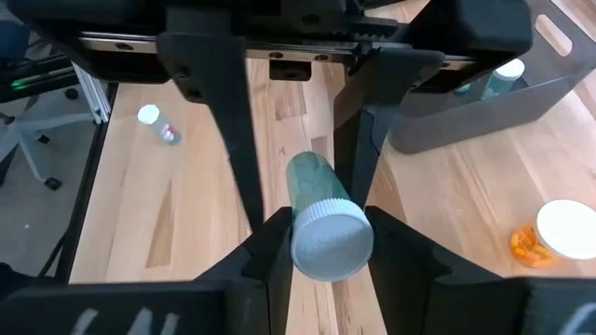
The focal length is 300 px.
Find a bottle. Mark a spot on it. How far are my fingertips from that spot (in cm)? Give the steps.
Where the fingertips would meet: at (334, 218), depth ≈ 10.9 cm
Bottle: at (331, 237), depth ≈ 9.0 cm
Ahead = object depth − fingertip depth = 9.0 − 10.9 = -1.9 cm
Right of the fingertips ≈ -0.3 cm
Down from the fingertips ≈ 0.3 cm
Total distance = √(ahead² + right² + down²) = √((-1.9)² + (-0.3)² + 0.3²) = 1.9 cm
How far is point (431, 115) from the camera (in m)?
0.270
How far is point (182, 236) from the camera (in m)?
0.353
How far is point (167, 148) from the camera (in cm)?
42.0
